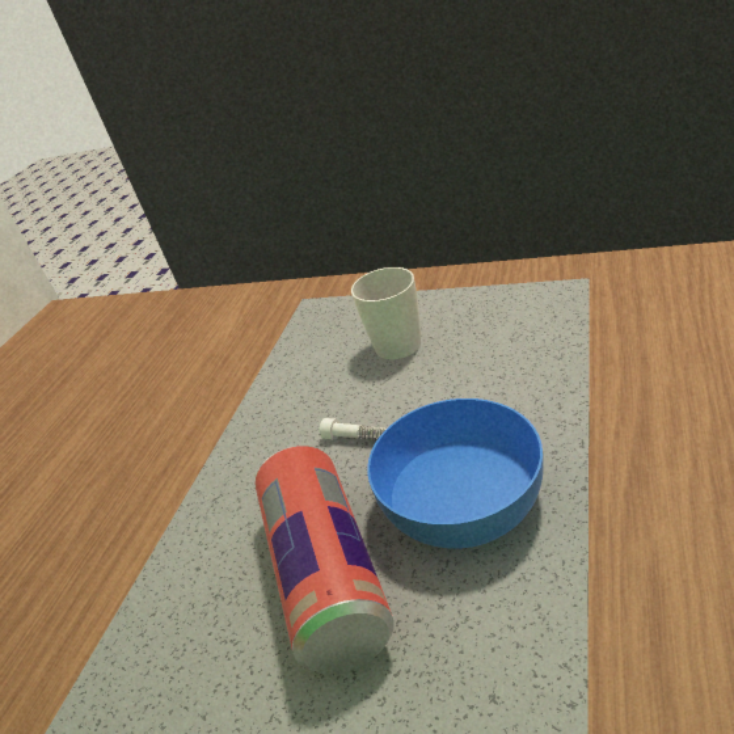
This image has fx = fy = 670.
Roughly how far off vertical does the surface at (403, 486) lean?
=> roughly 90°
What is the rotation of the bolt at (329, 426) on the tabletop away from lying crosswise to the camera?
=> roughly 22°
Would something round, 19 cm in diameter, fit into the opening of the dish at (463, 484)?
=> no
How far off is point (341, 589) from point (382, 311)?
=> roughly 26 cm
